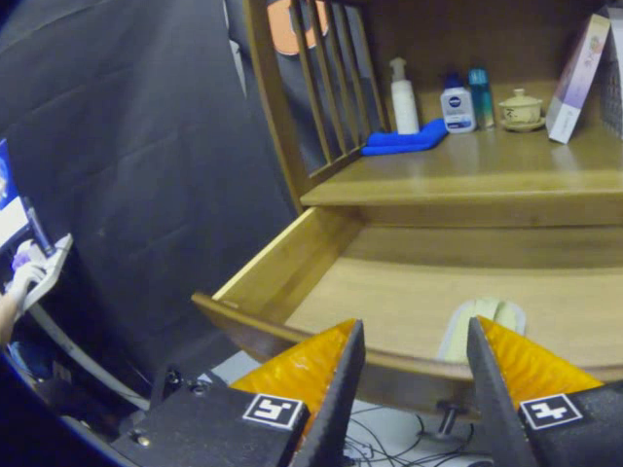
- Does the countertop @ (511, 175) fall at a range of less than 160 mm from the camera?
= No
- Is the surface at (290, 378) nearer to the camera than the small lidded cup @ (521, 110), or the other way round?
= surface at (290, 378)
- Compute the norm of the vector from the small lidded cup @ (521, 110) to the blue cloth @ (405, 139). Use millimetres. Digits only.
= 220
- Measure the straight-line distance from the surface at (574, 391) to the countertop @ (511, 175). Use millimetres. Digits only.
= 318
